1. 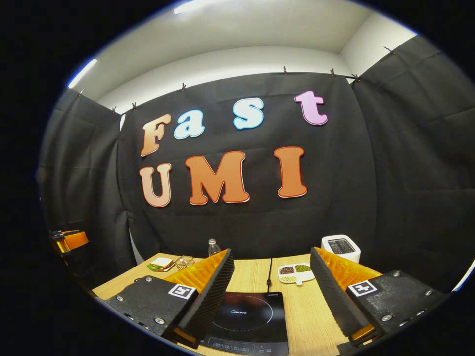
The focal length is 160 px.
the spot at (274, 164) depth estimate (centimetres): 87
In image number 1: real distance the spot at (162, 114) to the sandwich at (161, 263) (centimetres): 118
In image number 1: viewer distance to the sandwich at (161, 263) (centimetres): 70
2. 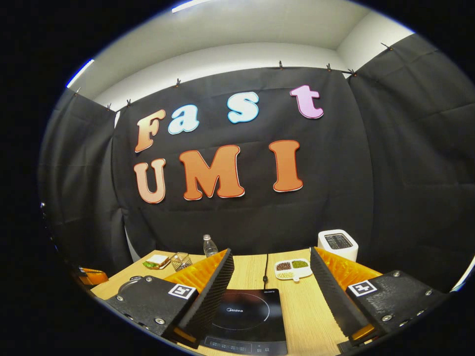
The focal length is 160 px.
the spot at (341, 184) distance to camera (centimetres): 76
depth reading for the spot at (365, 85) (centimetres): 71
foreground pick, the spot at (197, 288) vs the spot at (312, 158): spot at (197, 288)
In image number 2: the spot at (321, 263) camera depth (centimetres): 9
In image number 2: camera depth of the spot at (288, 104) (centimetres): 87
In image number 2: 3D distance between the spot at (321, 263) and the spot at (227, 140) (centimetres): 89
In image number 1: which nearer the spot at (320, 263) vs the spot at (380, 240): spot at (320, 263)
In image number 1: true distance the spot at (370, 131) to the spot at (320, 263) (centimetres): 116
